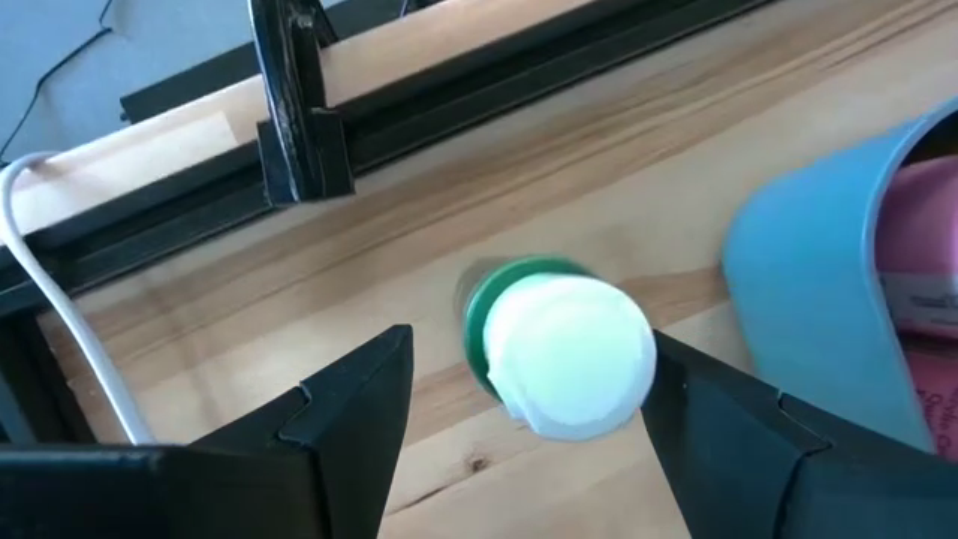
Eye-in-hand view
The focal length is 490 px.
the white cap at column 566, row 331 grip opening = 2.6 centimetres
